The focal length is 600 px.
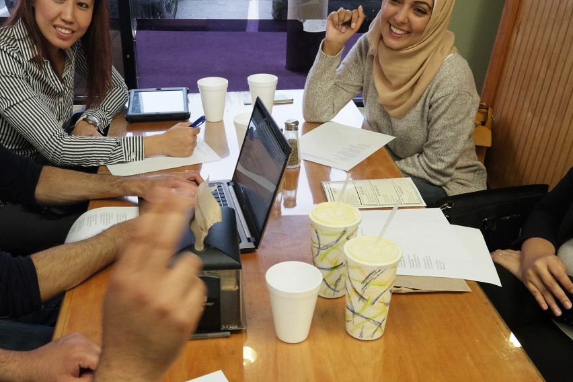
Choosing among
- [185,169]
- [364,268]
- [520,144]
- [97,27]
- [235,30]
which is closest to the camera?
[364,268]

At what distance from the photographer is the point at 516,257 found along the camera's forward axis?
172 cm

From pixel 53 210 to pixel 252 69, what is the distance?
8.18 feet

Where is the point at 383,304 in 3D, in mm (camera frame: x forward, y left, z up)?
(1063, -172, -204)

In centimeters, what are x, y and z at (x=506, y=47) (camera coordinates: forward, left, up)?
(302, -107, 69)

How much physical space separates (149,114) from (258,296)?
1.21 m

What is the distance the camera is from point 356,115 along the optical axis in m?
2.41

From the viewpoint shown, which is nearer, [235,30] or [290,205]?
[290,205]

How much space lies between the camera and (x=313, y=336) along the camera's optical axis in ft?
3.62

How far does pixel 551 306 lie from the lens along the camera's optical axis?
1.50 meters

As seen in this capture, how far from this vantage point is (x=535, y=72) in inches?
108

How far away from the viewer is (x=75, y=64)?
2.43 m

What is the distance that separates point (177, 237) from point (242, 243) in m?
0.68

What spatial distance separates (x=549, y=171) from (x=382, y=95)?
823 millimetres

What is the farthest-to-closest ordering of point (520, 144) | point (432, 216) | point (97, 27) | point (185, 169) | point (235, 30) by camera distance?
1. point (235, 30)
2. point (520, 144)
3. point (97, 27)
4. point (185, 169)
5. point (432, 216)

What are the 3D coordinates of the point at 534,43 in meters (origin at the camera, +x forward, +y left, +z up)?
(2.77, -1.10, 0.65)

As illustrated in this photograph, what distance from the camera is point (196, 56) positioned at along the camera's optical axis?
4.11 meters

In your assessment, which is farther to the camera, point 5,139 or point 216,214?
point 5,139

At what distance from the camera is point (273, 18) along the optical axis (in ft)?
13.6

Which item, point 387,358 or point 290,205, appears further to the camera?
point 290,205

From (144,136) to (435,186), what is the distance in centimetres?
104

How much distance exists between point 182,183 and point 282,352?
0.66 m

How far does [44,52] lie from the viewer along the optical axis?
2.14 m
